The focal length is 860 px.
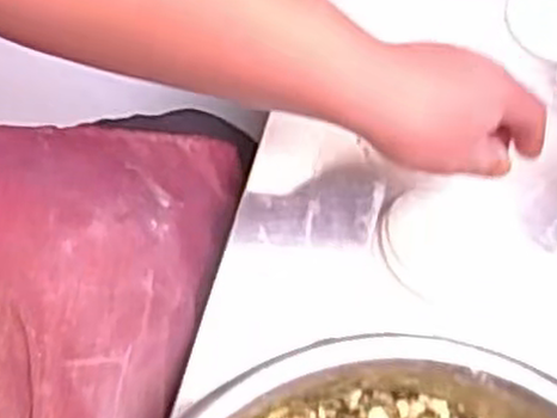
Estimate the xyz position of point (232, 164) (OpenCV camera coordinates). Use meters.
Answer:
(-0.037, -0.036, 0.689)

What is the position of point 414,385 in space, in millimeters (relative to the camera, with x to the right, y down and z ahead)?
(77, 101, 518)

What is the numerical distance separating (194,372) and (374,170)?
0.187 m

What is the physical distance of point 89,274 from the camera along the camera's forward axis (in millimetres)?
506

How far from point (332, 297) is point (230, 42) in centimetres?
24.9

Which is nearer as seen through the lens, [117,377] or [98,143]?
[117,377]

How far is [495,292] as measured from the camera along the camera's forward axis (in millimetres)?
603

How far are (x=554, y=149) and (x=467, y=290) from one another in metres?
0.128

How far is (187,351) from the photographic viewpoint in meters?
0.586

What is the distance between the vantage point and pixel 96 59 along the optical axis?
1.315 feet

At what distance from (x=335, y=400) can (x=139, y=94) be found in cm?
36.8

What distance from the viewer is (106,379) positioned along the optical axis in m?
0.509

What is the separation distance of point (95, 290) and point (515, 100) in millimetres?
259

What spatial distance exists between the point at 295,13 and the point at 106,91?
1.262 feet

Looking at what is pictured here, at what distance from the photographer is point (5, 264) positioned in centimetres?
46.4

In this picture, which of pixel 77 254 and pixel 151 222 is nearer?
pixel 77 254

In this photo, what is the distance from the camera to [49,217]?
19.70 inches

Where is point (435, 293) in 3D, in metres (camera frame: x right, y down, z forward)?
(0.103, 0.055, 0.595)

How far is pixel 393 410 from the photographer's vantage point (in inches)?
20.35

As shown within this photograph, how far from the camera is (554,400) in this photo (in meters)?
0.482
